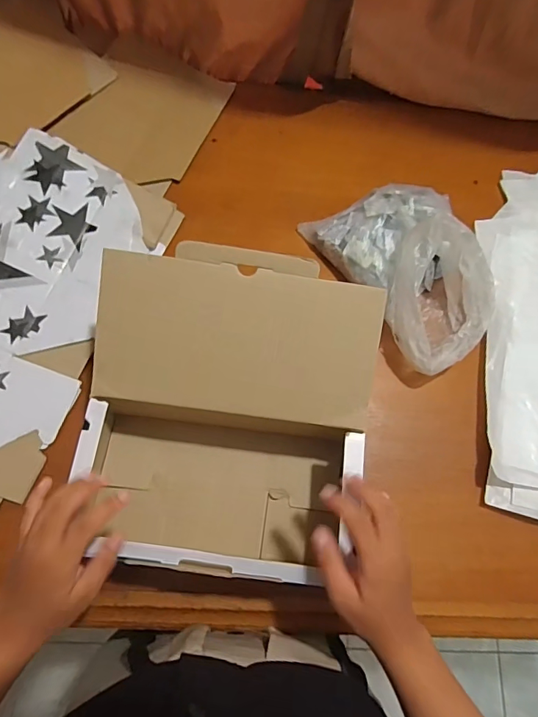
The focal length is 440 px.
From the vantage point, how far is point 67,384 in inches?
21.00

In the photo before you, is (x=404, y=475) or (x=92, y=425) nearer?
(x=92, y=425)

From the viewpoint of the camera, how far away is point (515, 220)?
645 mm

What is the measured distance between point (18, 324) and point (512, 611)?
26.21 inches

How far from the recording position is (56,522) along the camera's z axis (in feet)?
1.179

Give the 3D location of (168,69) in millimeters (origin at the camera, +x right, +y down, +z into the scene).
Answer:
(-160, -460, 703)

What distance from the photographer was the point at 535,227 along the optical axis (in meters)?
0.645

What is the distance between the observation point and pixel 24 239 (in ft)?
1.811

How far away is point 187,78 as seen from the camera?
0.702m

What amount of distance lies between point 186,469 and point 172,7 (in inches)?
25.18

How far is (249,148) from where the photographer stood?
26.74 inches

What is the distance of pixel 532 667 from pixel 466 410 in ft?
3.520

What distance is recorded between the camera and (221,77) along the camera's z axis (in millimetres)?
743

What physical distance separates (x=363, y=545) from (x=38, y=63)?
75.4 centimetres

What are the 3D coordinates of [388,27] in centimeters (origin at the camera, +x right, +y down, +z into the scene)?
(16.7, -46.3, 61.8)

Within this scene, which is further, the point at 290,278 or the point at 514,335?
the point at 514,335

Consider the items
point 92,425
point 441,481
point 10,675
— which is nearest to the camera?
point 10,675

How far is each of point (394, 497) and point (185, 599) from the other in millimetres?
267

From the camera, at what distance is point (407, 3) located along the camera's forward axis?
593 mm

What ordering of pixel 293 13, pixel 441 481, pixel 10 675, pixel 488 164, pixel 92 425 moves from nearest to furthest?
1. pixel 10 675
2. pixel 92 425
3. pixel 441 481
4. pixel 293 13
5. pixel 488 164

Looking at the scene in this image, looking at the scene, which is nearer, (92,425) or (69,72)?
(92,425)

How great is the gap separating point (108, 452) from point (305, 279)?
30.2 centimetres

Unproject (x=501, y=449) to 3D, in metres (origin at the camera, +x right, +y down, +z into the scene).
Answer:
(0.280, 0.110, 0.534)
